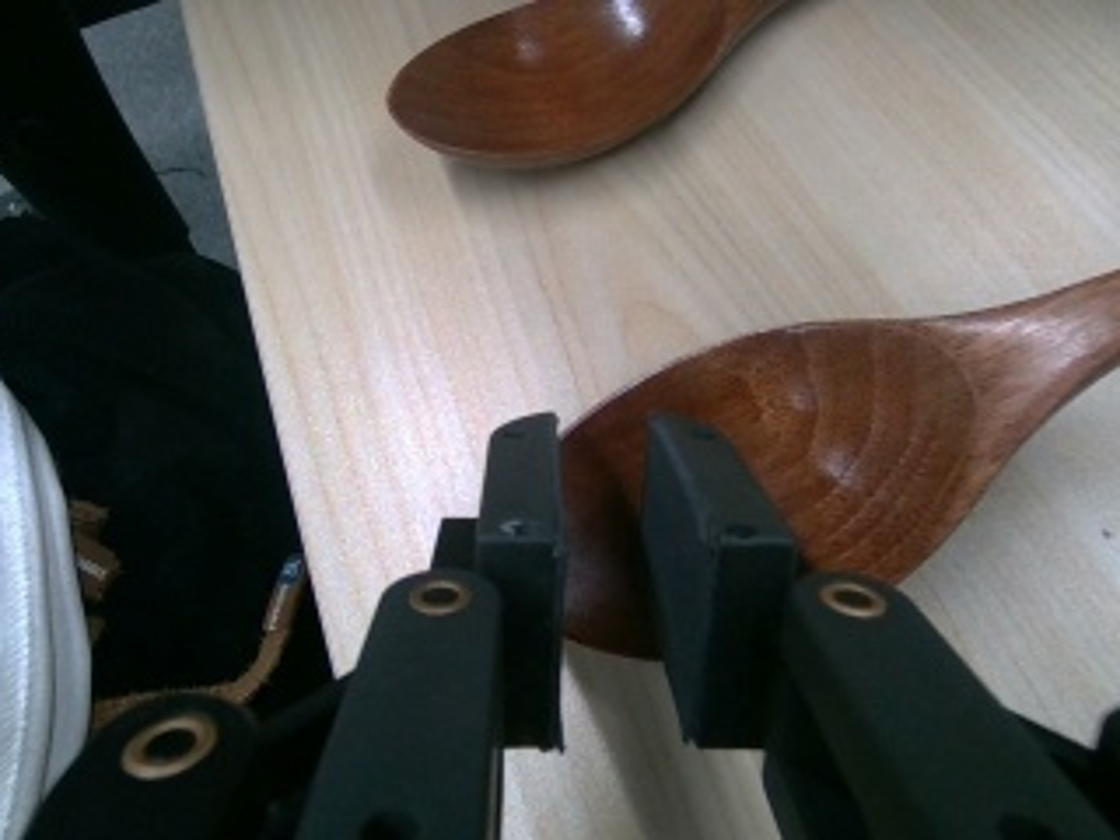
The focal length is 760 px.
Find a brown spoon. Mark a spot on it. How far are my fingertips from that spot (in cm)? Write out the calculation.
Where the fingertips would meet: pixel (584, 464), depth ≈ 11.2 cm
Brown spoon: pixel (876, 411), depth ≈ 9.0 cm
Ahead = object depth - fingertip depth = 9.0 - 11.2 = -2.2 cm
Right of the fingertips ≈ 3.3 cm
Down from the fingertips ≈ -0.8 cm
Total distance = √(ahead² + right² + down²) = √((-2.2)² + 3.3² + (-0.8)²) = 4.0 cm
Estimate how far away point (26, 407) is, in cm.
22.8
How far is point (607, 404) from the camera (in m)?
0.102
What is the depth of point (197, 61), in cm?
19.7
